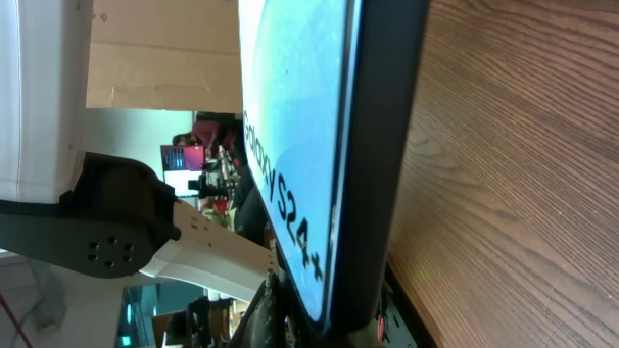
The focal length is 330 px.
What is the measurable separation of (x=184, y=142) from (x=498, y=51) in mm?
3757

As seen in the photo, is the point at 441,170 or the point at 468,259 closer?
the point at 468,259

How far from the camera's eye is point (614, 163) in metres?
0.232

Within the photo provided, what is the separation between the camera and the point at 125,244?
247mm

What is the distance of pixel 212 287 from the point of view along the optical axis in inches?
12.84

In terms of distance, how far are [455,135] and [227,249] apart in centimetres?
27.2

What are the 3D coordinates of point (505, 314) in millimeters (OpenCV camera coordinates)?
(185, 133, 314)

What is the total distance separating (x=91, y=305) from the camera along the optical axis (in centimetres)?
404.6

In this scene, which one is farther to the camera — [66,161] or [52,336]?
[52,336]

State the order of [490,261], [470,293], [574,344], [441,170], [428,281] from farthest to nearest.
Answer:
[428,281] > [441,170] > [470,293] > [490,261] > [574,344]

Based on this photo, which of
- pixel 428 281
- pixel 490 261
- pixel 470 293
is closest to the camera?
pixel 490 261

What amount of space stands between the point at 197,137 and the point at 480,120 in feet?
11.987

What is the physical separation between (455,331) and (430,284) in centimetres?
5.7

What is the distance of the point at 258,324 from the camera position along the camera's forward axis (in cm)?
6.7

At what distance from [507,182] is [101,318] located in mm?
4953

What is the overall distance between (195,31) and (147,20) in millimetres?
102

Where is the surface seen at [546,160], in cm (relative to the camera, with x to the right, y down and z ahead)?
(19.5, -1.1, 27.5)

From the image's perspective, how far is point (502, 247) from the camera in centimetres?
31.6

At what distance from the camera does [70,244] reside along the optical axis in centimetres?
23.3

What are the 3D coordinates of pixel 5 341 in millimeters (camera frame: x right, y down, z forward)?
(-3209, 1770, 3390)

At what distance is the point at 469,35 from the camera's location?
1.137 ft

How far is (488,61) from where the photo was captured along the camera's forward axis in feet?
1.065

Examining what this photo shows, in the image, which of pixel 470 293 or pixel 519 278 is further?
pixel 470 293
